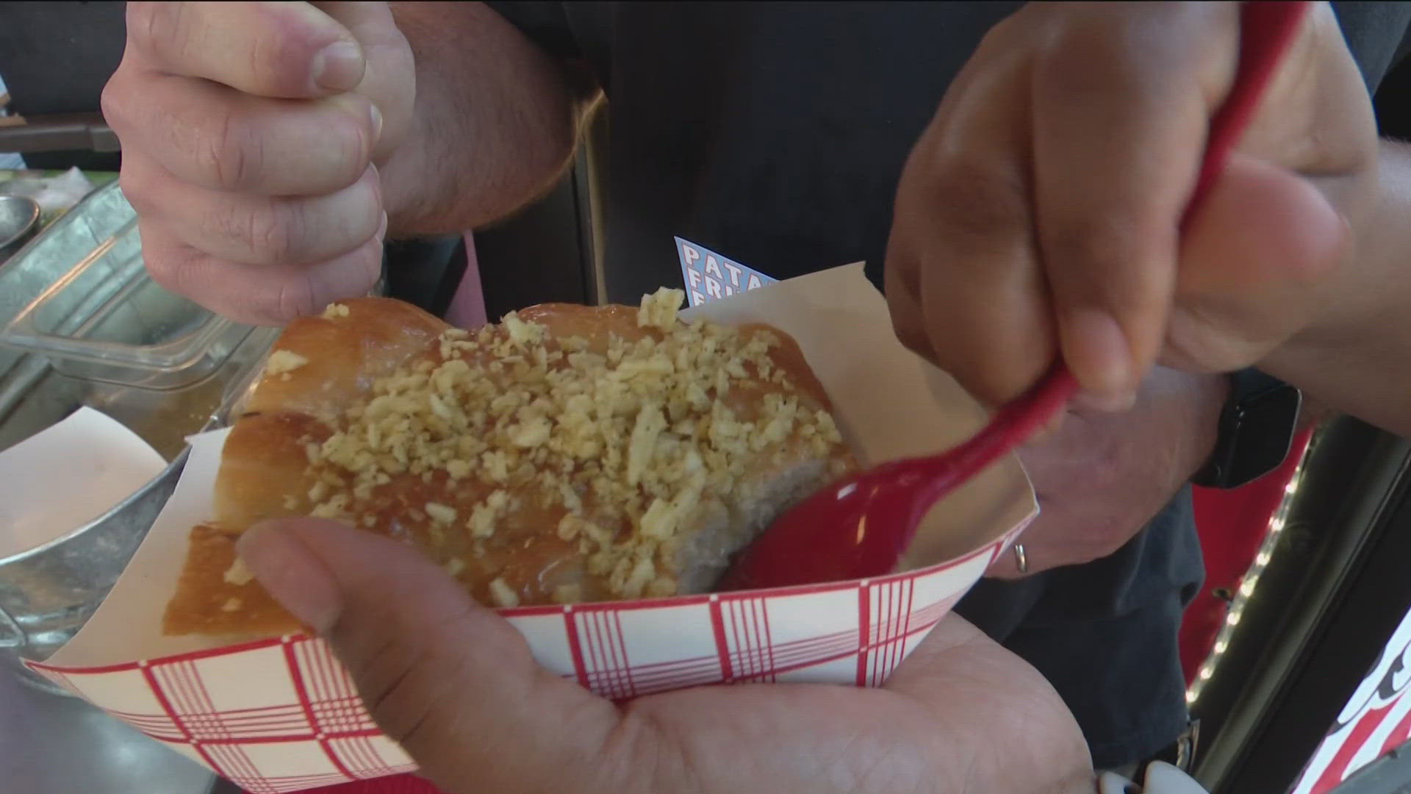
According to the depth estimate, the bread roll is 20 cm from the camera.
